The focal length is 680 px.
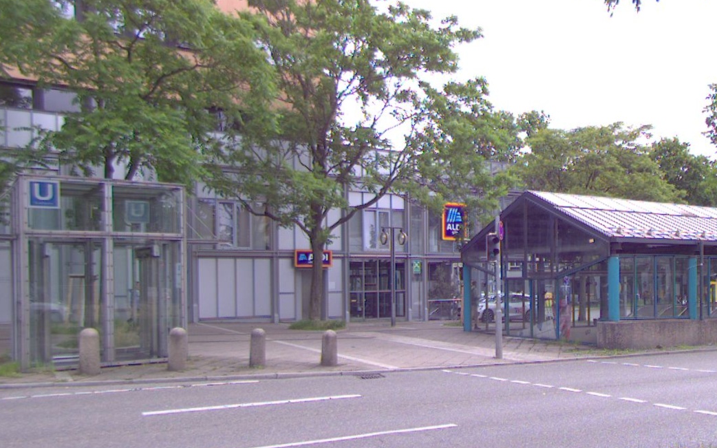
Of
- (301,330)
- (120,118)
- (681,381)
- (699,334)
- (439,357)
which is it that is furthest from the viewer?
(301,330)

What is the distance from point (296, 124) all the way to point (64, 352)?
12.0 m

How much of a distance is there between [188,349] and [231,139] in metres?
11.7

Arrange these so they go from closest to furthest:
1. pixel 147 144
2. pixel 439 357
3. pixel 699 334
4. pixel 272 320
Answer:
pixel 439 357
pixel 147 144
pixel 699 334
pixel 272 320

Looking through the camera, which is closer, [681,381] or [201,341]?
[681,381]

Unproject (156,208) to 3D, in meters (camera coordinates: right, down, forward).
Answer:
(-4.42, -0.29, 16.36)

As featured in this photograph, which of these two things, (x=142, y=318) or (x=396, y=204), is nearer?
(x=142, y=318)

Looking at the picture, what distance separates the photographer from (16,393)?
11176 millimetres

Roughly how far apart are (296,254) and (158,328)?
622 inches

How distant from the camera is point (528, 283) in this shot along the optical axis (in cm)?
2086

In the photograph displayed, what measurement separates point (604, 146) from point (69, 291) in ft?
74.2

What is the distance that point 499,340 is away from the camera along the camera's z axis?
1893cm

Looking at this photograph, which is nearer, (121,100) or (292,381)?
(292,381)

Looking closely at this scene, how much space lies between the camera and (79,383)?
12161 millimetres

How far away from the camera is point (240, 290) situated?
98.3 feet

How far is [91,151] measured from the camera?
55.7 ft

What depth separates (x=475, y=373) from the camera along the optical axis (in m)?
12.3

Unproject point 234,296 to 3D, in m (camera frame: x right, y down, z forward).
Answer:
(-5.07, 3.00, 29.83)

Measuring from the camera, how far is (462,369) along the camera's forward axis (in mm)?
13047

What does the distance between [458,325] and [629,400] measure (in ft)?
51.3

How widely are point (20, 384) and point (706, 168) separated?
11.4m

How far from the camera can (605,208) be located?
20.3m

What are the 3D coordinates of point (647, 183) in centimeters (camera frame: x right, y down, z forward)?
(1350, -192, 3034)
